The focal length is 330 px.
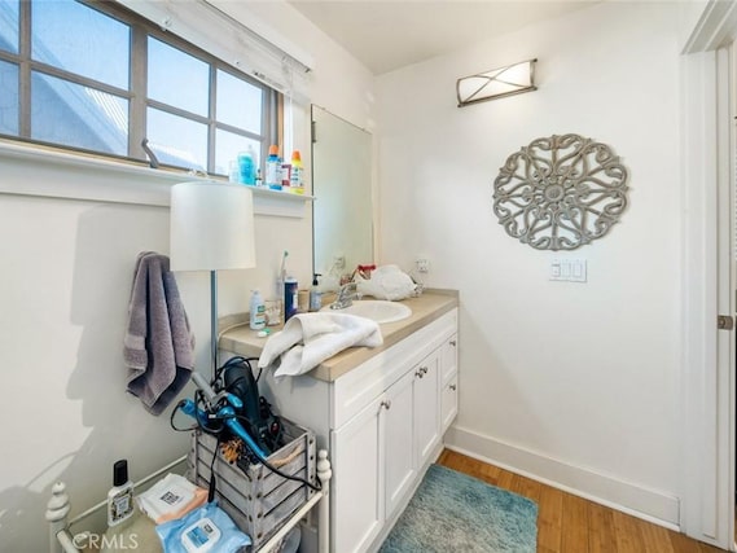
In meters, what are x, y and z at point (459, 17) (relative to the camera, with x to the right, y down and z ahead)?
(0.46, -1.32, 1.70)

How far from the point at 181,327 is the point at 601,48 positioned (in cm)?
220

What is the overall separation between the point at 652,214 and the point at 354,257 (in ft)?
4.83

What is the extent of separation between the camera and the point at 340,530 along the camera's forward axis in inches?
40.3

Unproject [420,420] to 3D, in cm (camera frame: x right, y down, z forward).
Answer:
(23, 66, 152)

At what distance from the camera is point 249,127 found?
1506 millimetres

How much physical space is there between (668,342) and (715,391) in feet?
0.76

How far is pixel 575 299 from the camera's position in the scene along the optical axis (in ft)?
5.65

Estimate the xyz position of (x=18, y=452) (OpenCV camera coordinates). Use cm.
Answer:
(-94, 47, 82)

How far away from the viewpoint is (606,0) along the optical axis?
1595 millimetres

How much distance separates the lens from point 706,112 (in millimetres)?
1409

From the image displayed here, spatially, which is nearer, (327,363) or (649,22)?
(327,363)

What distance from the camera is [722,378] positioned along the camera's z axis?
4.72 ft

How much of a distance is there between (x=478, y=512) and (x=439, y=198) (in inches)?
65.6

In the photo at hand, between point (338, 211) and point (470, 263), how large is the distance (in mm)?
842

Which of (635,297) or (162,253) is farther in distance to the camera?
(635,297)

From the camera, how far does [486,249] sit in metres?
1.92

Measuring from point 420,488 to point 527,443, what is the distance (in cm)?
66

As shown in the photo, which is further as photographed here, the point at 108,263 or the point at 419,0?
the point at 419,0

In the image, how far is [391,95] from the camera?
220 cm

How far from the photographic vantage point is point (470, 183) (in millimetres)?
1946
